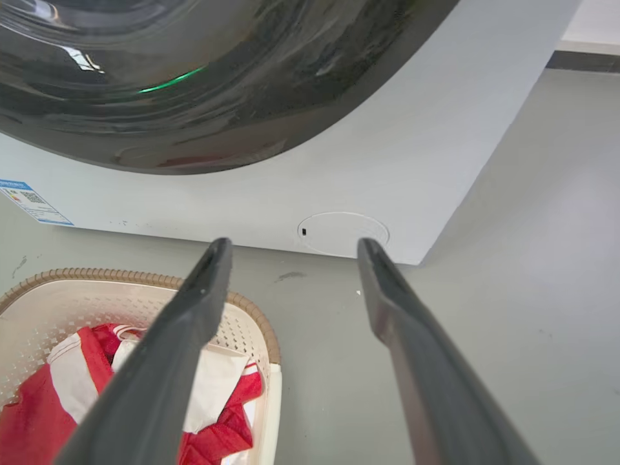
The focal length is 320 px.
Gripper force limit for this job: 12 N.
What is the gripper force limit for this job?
12 N
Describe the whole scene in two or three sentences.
A white washing machine with a dark, glossy round door stands on a grey floor. In front of it, at the lower left, is a pale basket with a brown braided-looking rim holding red and white fabric. Two grey gripper fingers reach in from the bottom of the view.
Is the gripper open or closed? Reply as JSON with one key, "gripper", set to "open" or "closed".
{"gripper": "open"}
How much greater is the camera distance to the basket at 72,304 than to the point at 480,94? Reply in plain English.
The depth of the basket at 72,304 exceeds that of the point at 480,94 by 111 mm.
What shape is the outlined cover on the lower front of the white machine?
Oval
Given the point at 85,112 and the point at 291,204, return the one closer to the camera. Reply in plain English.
The point at 85,112 and the point at 291,204 differ in depth, and the closer of them is the point at 85,112.
